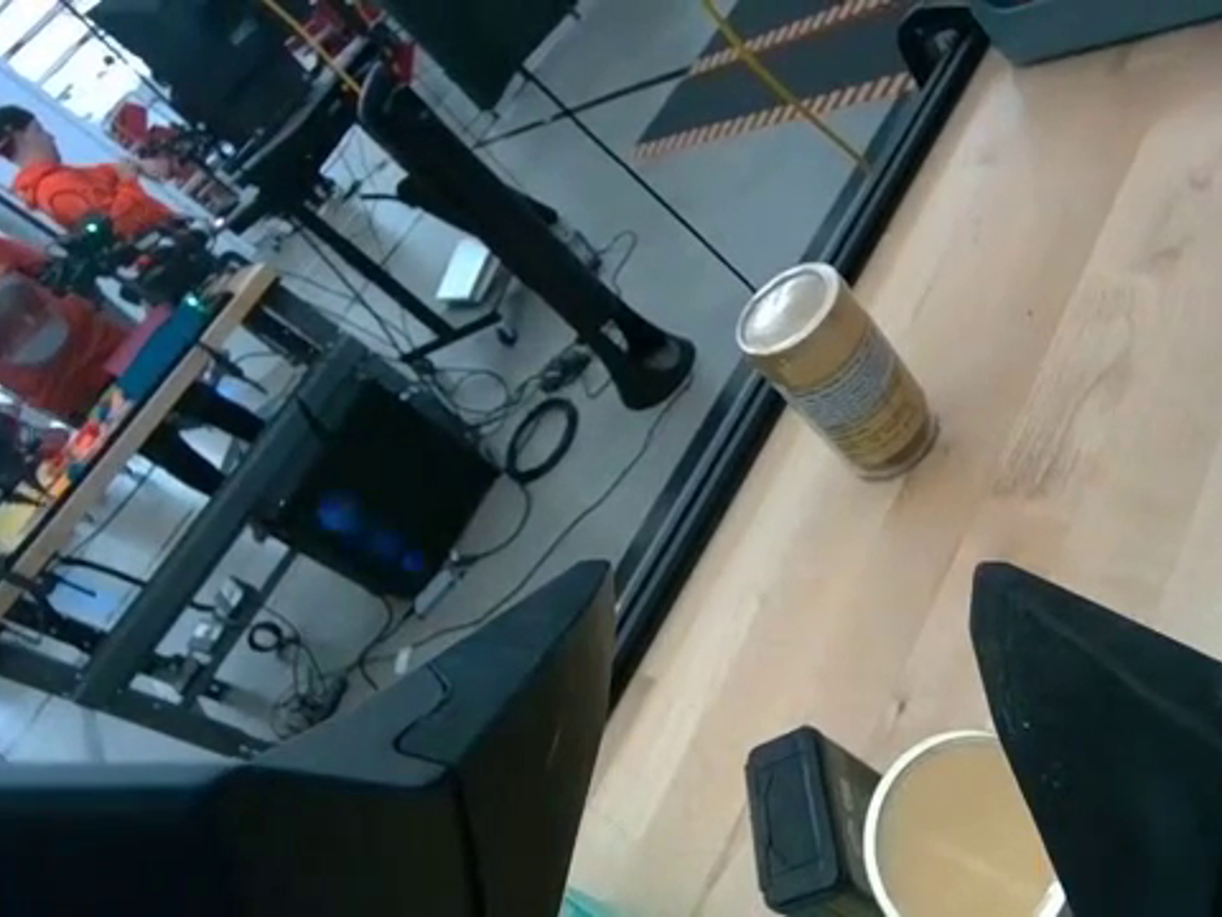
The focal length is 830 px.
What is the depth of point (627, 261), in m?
2.826
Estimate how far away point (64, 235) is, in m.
2.282
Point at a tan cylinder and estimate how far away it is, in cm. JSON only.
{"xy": [813, 342], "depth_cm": 37.7}
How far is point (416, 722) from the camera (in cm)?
6.5
